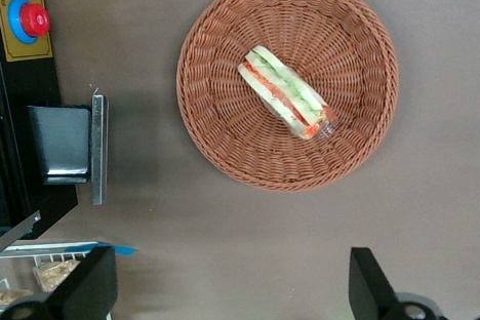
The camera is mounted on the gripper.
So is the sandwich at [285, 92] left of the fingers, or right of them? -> right
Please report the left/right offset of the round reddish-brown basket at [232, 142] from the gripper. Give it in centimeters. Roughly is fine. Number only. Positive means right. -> -3
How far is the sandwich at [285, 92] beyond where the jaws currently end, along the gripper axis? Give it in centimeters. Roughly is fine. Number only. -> 34
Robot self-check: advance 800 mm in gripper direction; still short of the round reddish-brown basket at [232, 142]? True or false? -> false
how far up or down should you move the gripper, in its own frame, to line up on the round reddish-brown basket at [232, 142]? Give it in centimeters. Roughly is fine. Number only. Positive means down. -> 4
